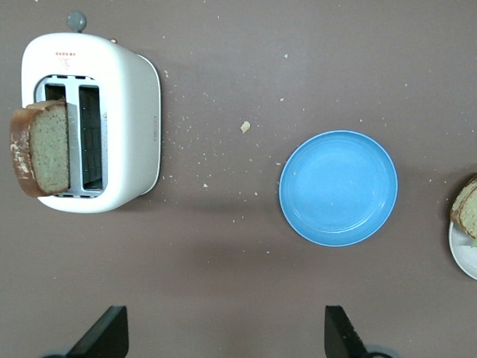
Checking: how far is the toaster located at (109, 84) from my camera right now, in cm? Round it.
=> Approximately 40 cm
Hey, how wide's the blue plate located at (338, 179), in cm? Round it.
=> Approximately 20 cm
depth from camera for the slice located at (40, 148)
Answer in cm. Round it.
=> Approximately 36 cm
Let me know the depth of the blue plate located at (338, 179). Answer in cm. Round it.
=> Approximately 57 cm
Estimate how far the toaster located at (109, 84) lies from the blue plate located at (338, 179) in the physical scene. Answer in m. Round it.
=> Approximately 0.38 m
